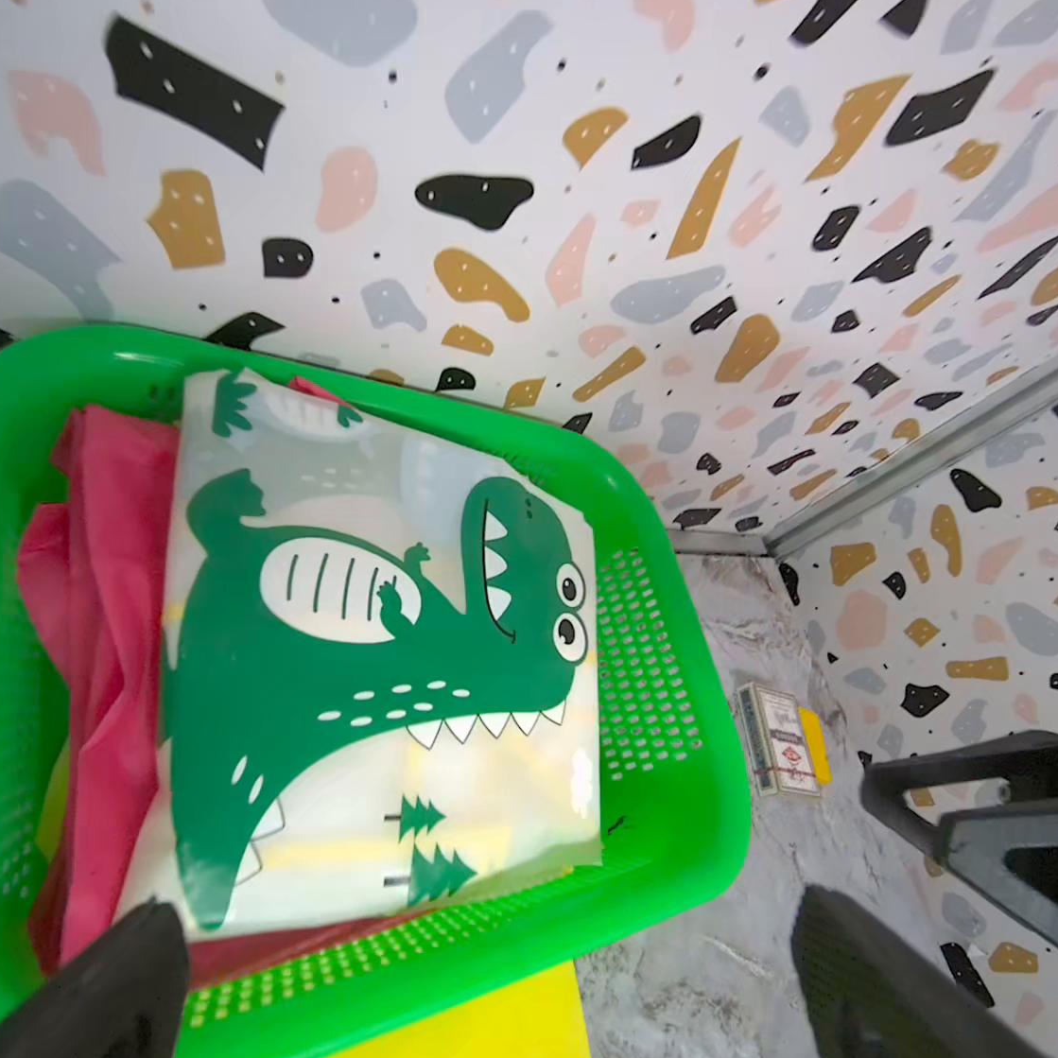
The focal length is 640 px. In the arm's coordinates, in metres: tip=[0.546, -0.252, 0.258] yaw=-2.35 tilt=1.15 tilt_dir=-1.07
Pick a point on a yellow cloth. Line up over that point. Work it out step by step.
Yellow cloth: at (442, 1052)
Where the gripper would land: (222, 979)
Gap right in the picture: about 0.114 m
Gap up in the picture: about -0.022 m
Picture right, in the arm's axes = (cos(yaw), sin(yaw)) = (cos(-2.35), sin(-2.35)) = (-0.703, -0.711)
Picture up, in the arm's axes = (-sin(yaw), cos(yaw)) = (0.711, -0.703)
Move = gap right * picture right + gap up * picture up = 0.114 * (-0.703, -0.711) + (-0.022) * (0.711, -0.703) = (-0.096, -0.066) m
New position = tip + move = (0.546, -0.252) + (-0.096, -0.066) = (0.450, -0.318) m
Length of the move = sqrt((-0.096)^2 + (-0.066)^2) = 0.116 m
Lined up already (within 0.02 m)? 0.116 >= 0.02, so no
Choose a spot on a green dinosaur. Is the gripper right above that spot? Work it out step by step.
Green dinosaur: at (328, 650)
Where the gripper would land: (222, 979)
Gap right in the picture: about 0.008 m
Gap up in the picture: about 0.099 m
Picture right, in the arm's axes = (cos(yaw), sin(yaw)) = (cos(-2.35), sin(-2.35)) = (-0.703, -0.711)
Picture up, in the arm's axes = (-sin(yaw), cos(yaw)) = (0.711, -0.703)
Move = gap right * picture right + gap up * picture up = 0.008 * (-0.703, -0.711) + 0.099 * (0.711, -0.703) = (0.065, -0.075) m
New position = tip + move = (0.546, -0.252) + (0.065, -0.075) = (0.611, -0.327) m
Length of the move = sqrt(0.065^2 + (-0.075)^2) = 0.099 m
Lined up (within 0.02 m)? 0.099 >= 0.02, so no
